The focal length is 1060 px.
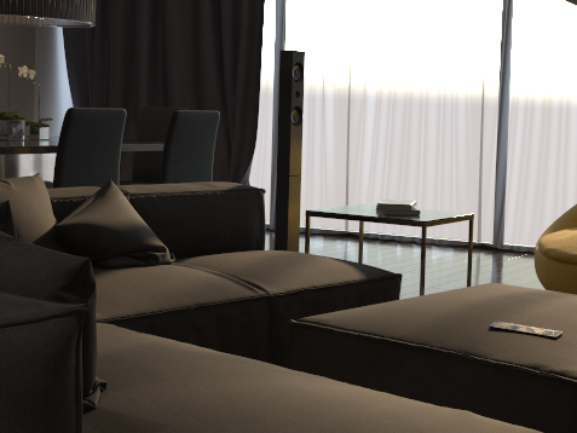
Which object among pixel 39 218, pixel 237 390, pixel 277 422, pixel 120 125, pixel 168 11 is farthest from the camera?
pixel 168 11

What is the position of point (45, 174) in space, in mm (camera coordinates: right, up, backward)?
(-1329, 240, -6346)

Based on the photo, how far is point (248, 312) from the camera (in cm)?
361

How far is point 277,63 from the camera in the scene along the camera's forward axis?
8517mm

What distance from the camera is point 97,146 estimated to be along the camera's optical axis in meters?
5.44

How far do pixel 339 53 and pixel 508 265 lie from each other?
227 centimetres

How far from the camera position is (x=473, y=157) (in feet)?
25.3

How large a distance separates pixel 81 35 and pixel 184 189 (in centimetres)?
521

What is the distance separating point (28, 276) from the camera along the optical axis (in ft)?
7.08

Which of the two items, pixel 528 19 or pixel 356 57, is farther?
pixel 356 57

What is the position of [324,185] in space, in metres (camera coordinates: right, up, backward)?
(0.28, 0.24, -8.34)

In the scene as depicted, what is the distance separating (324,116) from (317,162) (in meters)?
0.37

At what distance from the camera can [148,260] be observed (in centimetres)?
385

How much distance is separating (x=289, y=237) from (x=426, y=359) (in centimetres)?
222

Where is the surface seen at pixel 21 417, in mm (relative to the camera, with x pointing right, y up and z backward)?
(-411, -315, -1811)

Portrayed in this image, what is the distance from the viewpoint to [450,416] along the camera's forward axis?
2.19 metres

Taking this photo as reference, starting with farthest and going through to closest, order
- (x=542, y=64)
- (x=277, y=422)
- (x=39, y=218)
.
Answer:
(x=542, y=64) → (x=39, y=218) → (x=277, y=422)

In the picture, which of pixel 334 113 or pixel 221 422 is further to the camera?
pixel 334 113

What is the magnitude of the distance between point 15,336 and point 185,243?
8.49ft

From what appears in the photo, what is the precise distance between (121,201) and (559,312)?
5.66 ft

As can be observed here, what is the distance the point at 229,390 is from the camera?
7.61 feet

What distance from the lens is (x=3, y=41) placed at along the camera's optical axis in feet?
29.1

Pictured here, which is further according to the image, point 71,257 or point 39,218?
point 39,218
